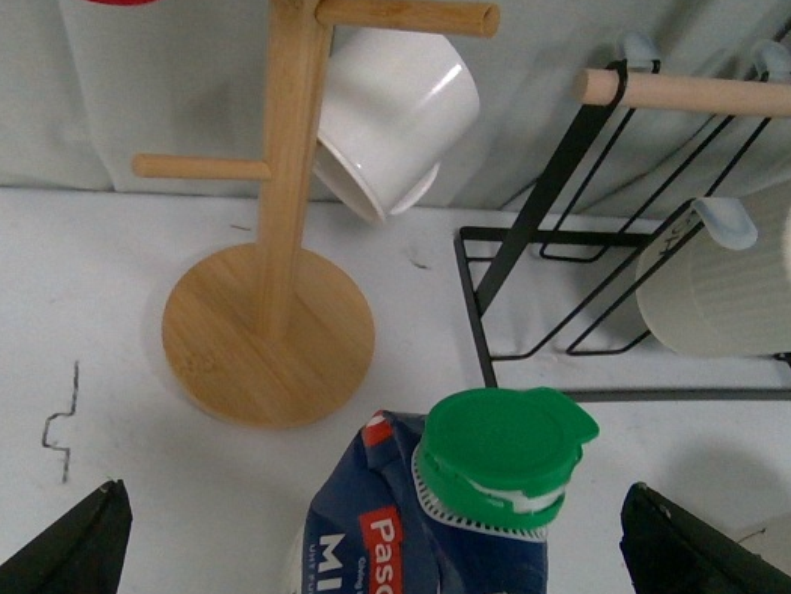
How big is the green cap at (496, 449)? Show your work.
True span ≈ 2.9 cm
Opposite edges: (426, 426), (571, 474)
Span in pixels = √((571 - 426)² + (474 - 426)²) = 153 px
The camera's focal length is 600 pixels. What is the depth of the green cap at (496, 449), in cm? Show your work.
Depth = focal length × true span / span in pixels = 600 × 2.9 / 153 = 11.4 cm
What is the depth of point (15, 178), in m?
0.39
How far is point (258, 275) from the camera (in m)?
0.30
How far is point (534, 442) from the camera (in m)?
0.12
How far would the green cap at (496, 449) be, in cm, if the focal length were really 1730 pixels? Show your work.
Depth = focal length × true span / span in pixels = 1730 × 2.9 / 153 = 32.8 cm
